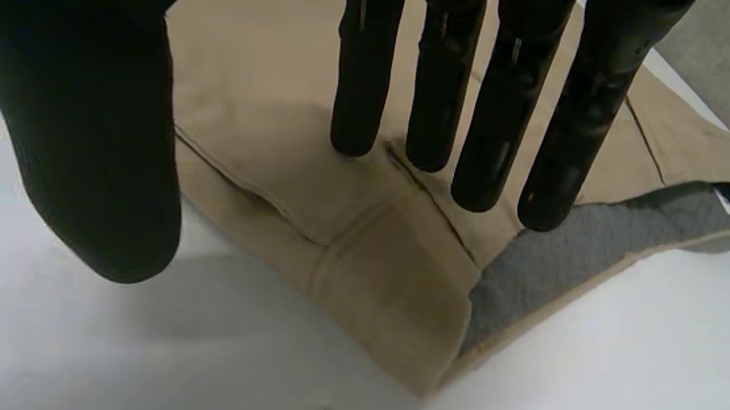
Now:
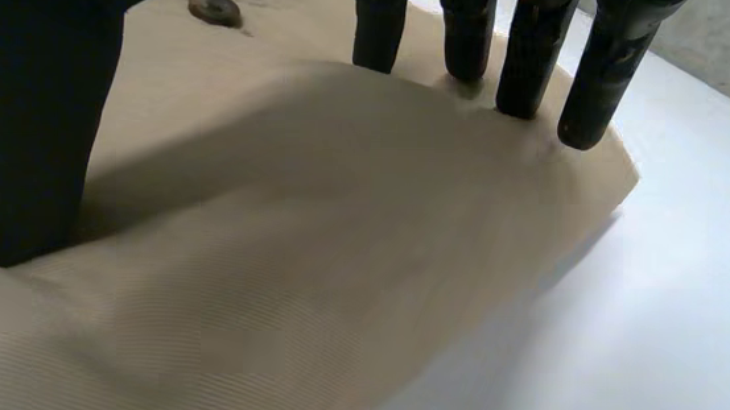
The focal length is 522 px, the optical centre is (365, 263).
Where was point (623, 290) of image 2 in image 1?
[597, 291]
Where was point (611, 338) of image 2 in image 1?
[570, 320]
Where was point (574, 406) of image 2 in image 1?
[514, 352]
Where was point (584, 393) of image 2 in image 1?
[526, 346]
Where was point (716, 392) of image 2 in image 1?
[644, 394]
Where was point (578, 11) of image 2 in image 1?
[666, 63]
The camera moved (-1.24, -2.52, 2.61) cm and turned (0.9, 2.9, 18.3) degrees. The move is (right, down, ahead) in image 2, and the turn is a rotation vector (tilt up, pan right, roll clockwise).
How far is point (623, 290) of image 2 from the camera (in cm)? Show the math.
Match in image 1: (597, 291)
Lens distortion: small
Without the rotation = (597, 291) rotated by (-0.9, -2.9, -18.3) degrees = (565, 230)
Disparity in y = 230 − 290 = -60 px
Pixels from centre = 230 − 263 = -33 px
Depth = (focal length × move down − pixels from centre × move ahead) / disparity = (522 × (-2.52) − (-33) × 2.61) / (-60) = (-1315.44 − (-86.13)) / (-60) = -1229.31 / (-60) = 20.5 cm
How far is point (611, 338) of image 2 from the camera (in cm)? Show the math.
Match in image 1: (570, 320)
Lens distortion: small
Without the rotation = (570, 320) rotated by (-0.9, -2.9, -18.3) degrees = (549, 265)
Disparity in y = 265 − 338 = -73 px
Pixels from centre = 265 − 263 = 2 px
Depth = (focal length × move down − pixels from centre × move ahead) / disparity = (522 × (-2.52) − 2 × 2.61) / (-73) = (-1315.44 − 5.22) / (-73) = -1320.66 / (-73) = 18.1 cm
